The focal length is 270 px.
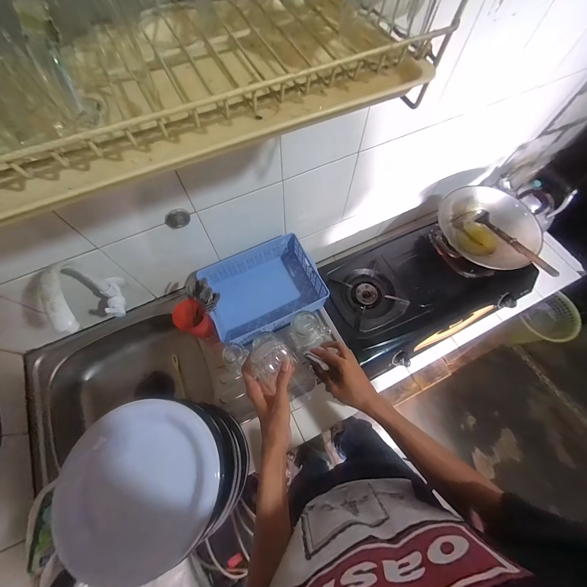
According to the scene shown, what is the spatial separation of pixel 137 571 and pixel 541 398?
188.7 centimetres

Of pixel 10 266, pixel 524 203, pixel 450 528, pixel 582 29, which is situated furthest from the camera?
pixel 524 203

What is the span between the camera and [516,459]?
52.52 inches

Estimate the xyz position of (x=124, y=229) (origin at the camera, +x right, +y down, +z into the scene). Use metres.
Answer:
(-0.330, -0.126, 0.519)

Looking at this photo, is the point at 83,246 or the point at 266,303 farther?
the point at 266,303

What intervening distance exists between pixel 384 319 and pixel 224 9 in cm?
72.9

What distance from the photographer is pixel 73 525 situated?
1.162 feet

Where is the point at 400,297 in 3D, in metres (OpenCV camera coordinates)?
(0.336, 0.011, 0.833)

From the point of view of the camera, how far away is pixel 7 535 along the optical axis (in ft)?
1.578

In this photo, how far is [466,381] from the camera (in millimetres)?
1438

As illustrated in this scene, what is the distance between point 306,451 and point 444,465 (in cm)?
103.9

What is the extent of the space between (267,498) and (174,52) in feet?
1.686

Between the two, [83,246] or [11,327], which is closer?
[83,246]

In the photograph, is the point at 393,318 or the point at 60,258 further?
the point at 393,318

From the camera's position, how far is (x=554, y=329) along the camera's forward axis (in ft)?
4.347

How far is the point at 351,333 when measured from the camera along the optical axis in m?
0.802

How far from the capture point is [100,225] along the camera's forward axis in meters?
0.489

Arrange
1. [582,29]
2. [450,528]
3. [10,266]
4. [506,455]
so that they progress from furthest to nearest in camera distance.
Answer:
1. [506,455]
2. [582,29]
3. [10,266]
4. [450,528]

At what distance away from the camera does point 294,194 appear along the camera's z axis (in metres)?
0.791

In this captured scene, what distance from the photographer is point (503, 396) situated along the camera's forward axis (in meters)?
1.438

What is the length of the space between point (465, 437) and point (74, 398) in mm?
1664

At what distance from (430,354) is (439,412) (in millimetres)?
705

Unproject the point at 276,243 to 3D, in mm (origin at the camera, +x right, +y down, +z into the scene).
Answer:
(-48, -141, 741)
